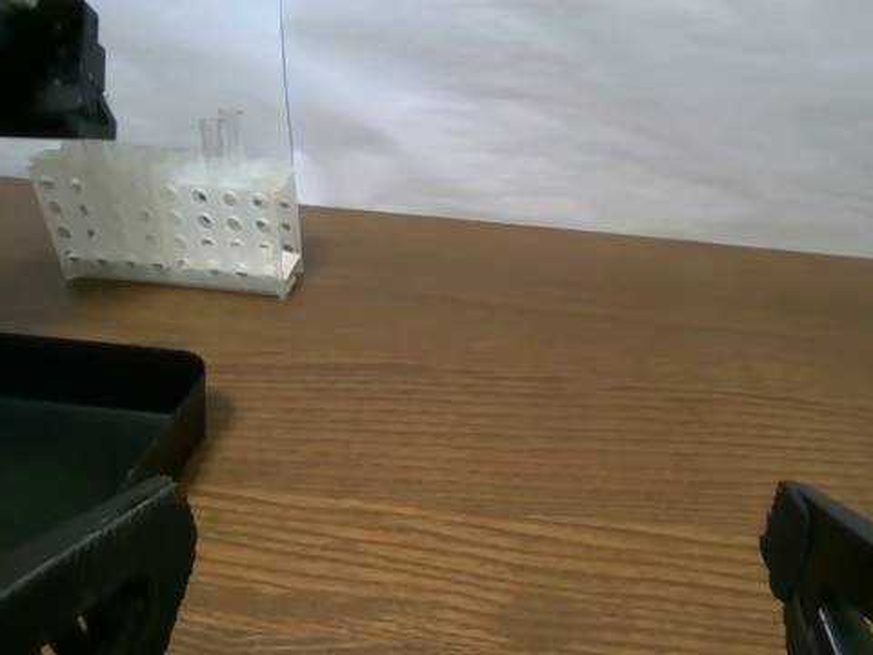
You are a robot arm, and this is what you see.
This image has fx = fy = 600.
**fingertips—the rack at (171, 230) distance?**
Approx. 0.427 m

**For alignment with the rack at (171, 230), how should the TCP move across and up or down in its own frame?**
Left by 0.236 m; down by 0.069 m

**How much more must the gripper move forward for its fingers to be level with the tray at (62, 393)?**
Approx. 0.208 m

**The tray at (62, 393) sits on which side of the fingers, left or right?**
Left

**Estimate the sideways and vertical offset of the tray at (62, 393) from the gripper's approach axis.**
Left by 0.245 m; down by 0.120 m

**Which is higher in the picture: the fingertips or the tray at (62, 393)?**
The tray at (62, 393)

